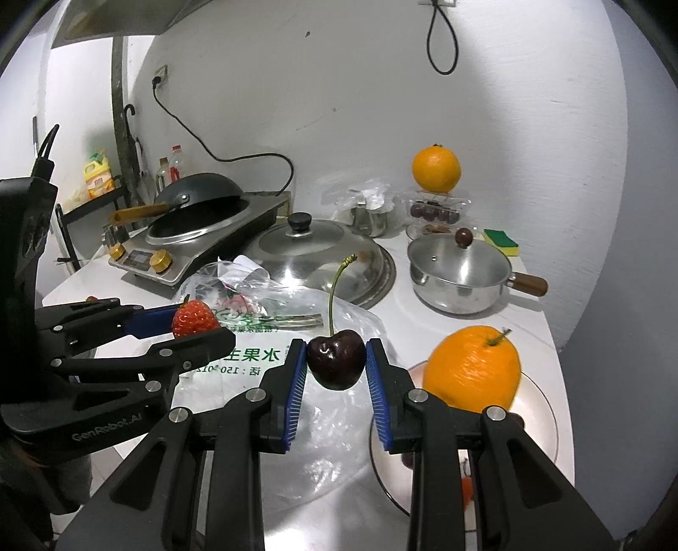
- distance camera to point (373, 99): 51 cm
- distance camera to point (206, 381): 27 cm
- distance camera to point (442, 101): 45 cm
